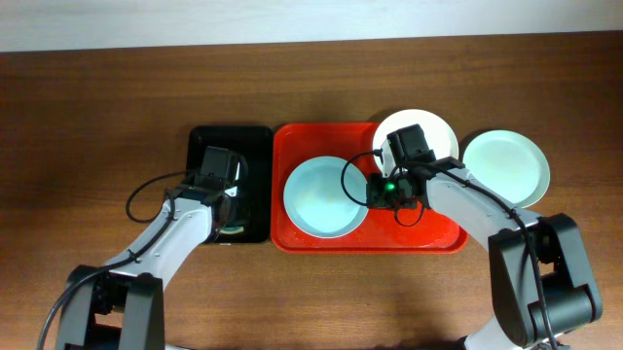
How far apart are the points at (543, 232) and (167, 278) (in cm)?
43.2
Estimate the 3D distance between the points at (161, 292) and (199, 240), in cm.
15.8
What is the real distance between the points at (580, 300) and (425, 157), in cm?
32.4
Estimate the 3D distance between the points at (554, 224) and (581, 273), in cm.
5.8
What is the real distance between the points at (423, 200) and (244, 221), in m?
0.330
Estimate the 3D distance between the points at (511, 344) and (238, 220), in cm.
48.6
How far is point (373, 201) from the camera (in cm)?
82.1
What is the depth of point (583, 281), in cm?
46.7
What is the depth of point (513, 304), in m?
0.467
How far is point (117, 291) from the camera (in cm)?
46.9
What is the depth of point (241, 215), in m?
0.820
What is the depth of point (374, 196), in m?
0.824
